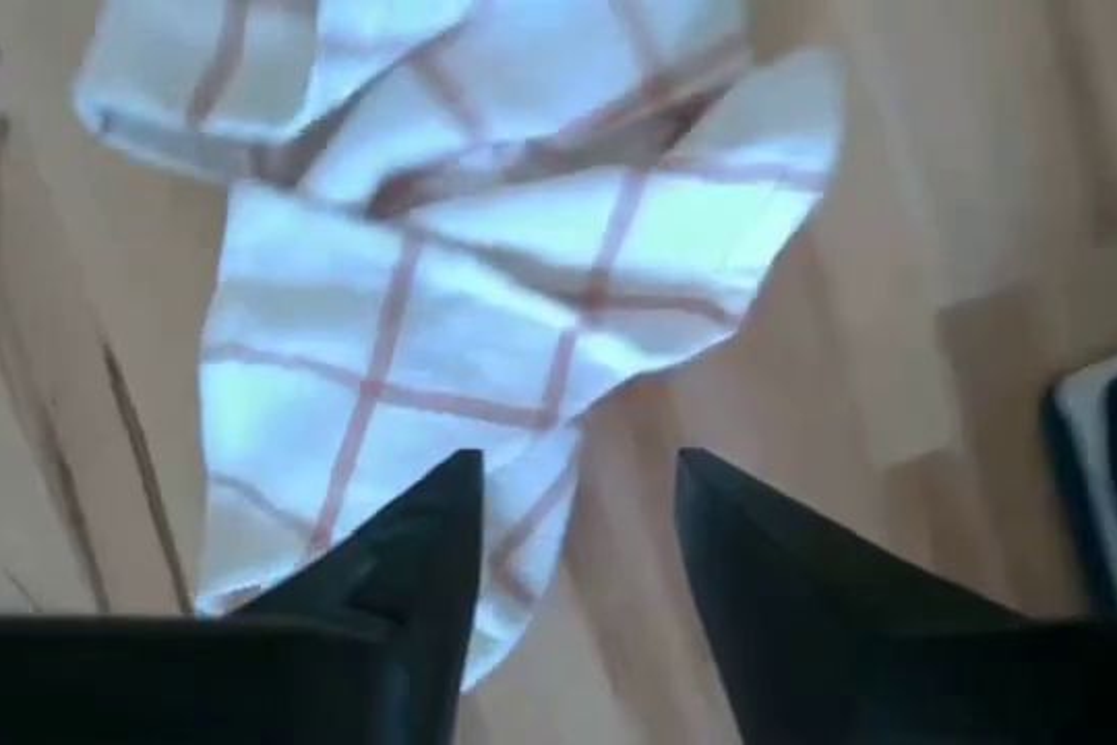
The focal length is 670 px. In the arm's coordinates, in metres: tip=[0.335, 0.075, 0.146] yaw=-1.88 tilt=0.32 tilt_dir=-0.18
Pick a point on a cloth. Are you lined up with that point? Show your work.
Cloth: at (522, 168)
Where the gripper would land: (565, 409)
Gap right in the picture ≈ -0.017 m
Gap up in the picture ≈ 0.089 m
Picture right, in the arm's axes = (cos(yaw), sin(yaw)) = (cos(-1.88), sin(-1.88)) = (-0.304, -0.953)
Picture up, in the arm's axes = (-sin(yaw), cos(yaw)) = (0.953, -0.304)
Move = gap right * picture right + gap up * picture up = -0.017 * (-0.304, -0.953) + 0.089 * (0.953, -0.304) = (0.090, -0.011) m
Target = tip + move = (0.335, 0.075) + (0.090, -0.011) = (0.425, 0.064) m
Length of the move = sqrt(0.090^2 + (-0.011)^2) = 0.091 m
Lined up (within 0.02 m)? 0.091 >= 0.02, so no
